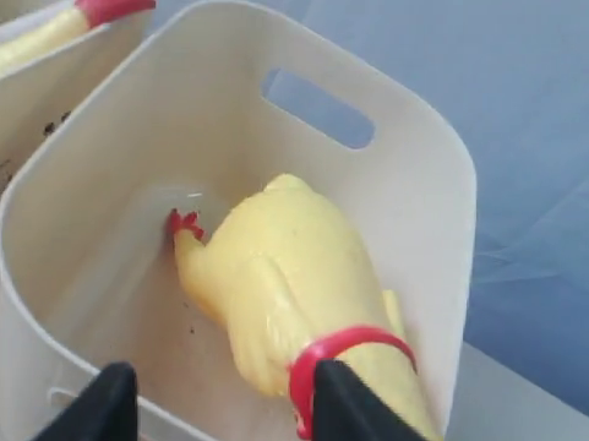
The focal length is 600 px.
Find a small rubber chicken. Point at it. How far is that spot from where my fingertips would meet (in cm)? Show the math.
Where the fingertips would meet: at (223, 404), depth ≈ 12.0 cm
Small rubber chicken: at (283, 276), depth ≈ 23.7 cm
Ahead = object depth - fingertip depth = 23.7 - 12.0 = 11.7 cm
Right of the fingertips ≈ 2.3 cm
Down from the fingertips ≈ -1.9 cm
Distance = √(ahead² + right² + down²) = √(11.7² + 2.3² + (-1.9)²) = 12.1 cm
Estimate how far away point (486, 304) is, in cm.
57.5
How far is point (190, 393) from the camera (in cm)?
34.8
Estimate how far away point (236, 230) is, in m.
0.271
